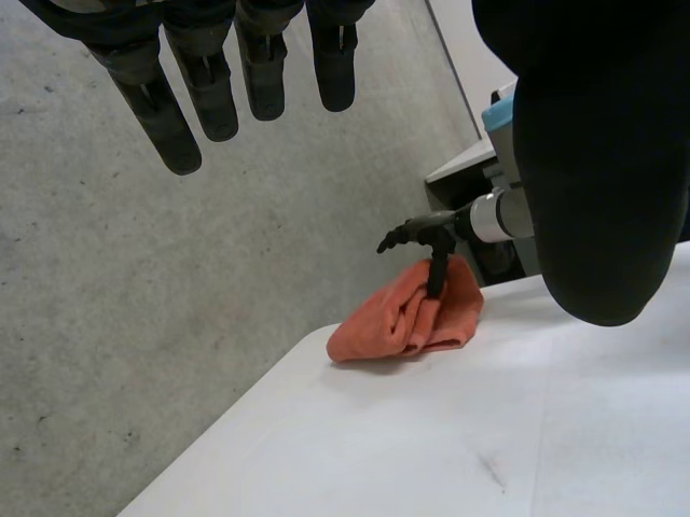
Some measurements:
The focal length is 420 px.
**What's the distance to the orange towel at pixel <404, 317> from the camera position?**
57.8 cm

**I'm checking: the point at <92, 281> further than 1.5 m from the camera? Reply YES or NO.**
NO

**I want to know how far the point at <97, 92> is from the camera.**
70.8 cm

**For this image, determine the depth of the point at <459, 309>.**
62.7 cm

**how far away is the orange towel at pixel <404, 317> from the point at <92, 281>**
46.2 cm

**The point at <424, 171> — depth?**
177.4 cm

